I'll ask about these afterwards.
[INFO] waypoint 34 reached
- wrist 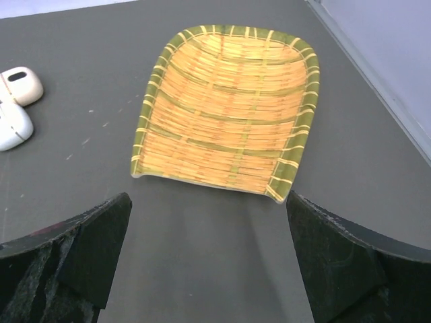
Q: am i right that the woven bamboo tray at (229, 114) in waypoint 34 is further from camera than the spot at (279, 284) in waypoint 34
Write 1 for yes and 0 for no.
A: 1
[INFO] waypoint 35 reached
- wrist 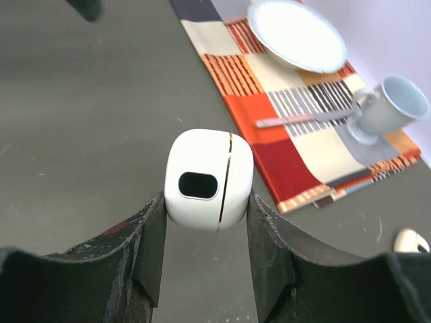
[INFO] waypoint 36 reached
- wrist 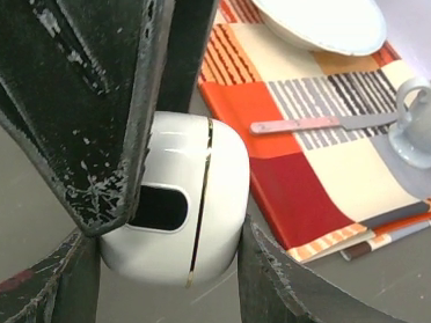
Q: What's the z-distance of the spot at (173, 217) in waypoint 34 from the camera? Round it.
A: 9 in
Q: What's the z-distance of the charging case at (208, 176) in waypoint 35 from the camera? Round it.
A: 5 in
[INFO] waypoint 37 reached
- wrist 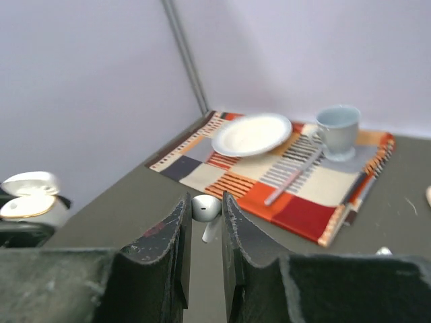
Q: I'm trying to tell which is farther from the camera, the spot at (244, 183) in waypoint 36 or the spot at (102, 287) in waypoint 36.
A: The spot at (102, 287) in waypoint 36
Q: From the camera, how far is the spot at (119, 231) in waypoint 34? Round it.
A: 5 in
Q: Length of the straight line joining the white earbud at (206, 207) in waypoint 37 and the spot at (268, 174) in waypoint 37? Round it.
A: 19 in
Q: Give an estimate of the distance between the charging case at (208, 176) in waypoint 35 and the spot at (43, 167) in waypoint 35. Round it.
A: 10 in
